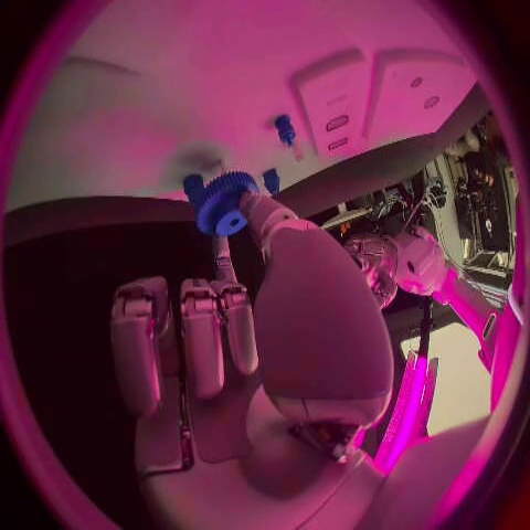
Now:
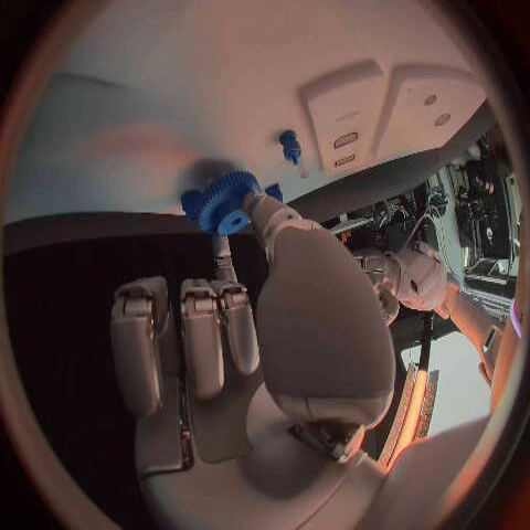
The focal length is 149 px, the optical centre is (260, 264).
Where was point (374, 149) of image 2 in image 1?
[366, 133]
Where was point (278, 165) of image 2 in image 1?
[275, 147]
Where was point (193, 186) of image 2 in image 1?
[195, 171]
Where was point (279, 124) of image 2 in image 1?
[274, 109]
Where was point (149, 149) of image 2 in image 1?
[156, 133]
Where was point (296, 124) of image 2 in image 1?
[289, 108]
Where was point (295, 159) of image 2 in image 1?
[290, 141]
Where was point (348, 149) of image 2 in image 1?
[340, 132]
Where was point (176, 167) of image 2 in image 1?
[179, 150]
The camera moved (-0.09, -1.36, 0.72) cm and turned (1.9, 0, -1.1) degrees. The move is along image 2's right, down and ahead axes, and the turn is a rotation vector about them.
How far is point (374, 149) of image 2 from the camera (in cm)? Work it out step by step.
Match in image 1: (366, 133)
Lens distortion: too large to triangulate
Estimated depth ≈ 12.1 cm
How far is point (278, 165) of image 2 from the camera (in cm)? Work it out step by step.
Match in image 1: (275, 147)
Lens distortion: too large to triangulate
Estimated depth ≈ 13.5 cm
